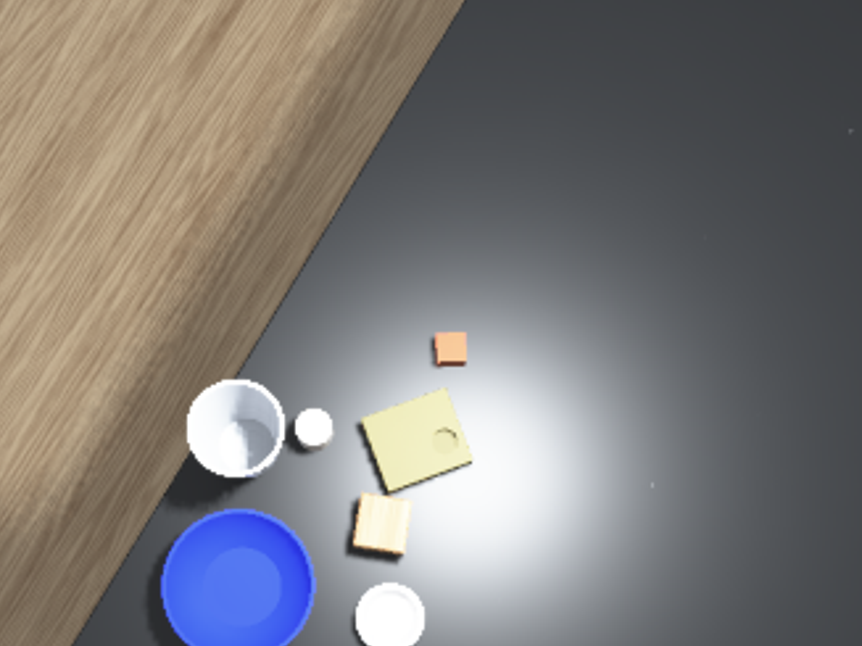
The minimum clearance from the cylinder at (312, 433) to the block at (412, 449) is 2.4 centimeters.
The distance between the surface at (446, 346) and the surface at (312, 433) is 13.3 centimeters.
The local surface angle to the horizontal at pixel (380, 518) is 0 deg.
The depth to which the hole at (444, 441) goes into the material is 1.0 centimeters.
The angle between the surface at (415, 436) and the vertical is 90 deg.
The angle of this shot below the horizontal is 77 deg.
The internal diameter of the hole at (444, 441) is 2.1 centimeters.
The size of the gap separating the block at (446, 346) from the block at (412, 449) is 2.1 centimeters.
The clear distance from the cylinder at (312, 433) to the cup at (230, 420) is 1.3 centimeters.
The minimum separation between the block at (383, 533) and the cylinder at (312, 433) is 5.0 centimeters.
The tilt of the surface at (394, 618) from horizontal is 1 deg.
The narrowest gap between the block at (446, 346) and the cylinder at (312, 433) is 10.1 centimeters.
